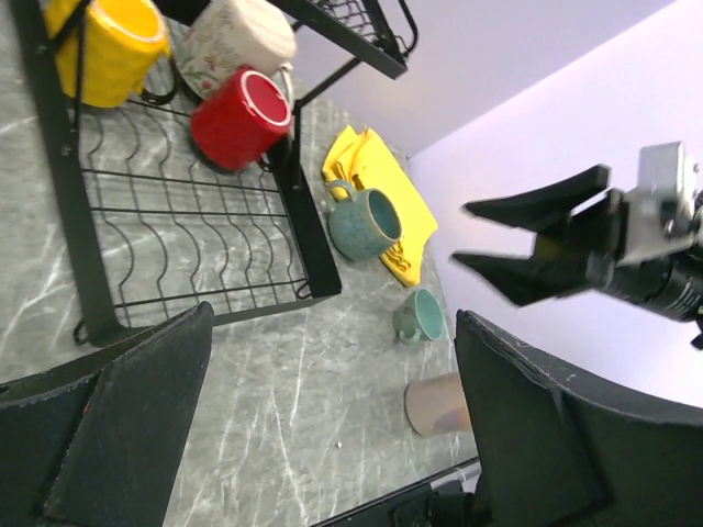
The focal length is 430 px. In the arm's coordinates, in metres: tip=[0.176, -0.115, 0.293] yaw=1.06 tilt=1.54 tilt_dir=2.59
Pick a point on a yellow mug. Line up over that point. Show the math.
Yellow mug: pixel (125, 43)
Spot straight below the gripper: (22, 443)
Offset right in the image ≈ -0.083 m (as if seen from straight overhead; perspective puts the point's pixel right of the landing spot)
Offset up in the image ≈ 0.287 m
Image right, in the arm's axes = (cos(yaw), sin(yaw)) = (cos(1.06), sin(1.06)) = (0.489, 0.872)
Image up, in the arm's axes = (-sin(yaw), cos(yaw)) = (-0.872, 0.489)
Move = offset right · image right + offset up · image up = -0.083 · (0.489, 0.872) + 0.287 · (-0.872, 0.489) = (-0.291, 0.068) m
Goal = tip + move = (0.176, -0.115) + (-0.291, 0.068) = (-0.115, -0.047) m
Length of the move = √((-0.291)² + 0.068²) = 0.299 m
Already lined up (within 0.02 m)? 0.299 ≥ 0.02, so no
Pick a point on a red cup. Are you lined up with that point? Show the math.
Red cup: pixel (245, 118)
Spot straight below the gripper: (22, 443)
Offset right in the image ≈ 0.042 m
Offset up in the image ≈ 0.326 m
Image right, in the arm's axes = (cos(yaw), sin(yaw)) = (cos(1.06), sin(1.06)) = (0.489, 0.872)
Image up, in the arm's axes = (-sin(yaw), cos(yaw)) = (-0.872, 0.489)
Move = offset right · image right + offset up · image up = 0.042 · (0.489, 0.872) + 0.326 · (-0.872, 0.489) = (-0.264, 0.196) m
Goal = tip + move = (0.176, -0.115) + (-0.264, 0.196) = (-0.088, 0.081) m
Length of the move = √((-0.264)² + 0.196²) = 0.329 m
Lined up (within 0.02 m)? 0.329 ≥ 0.02, so no
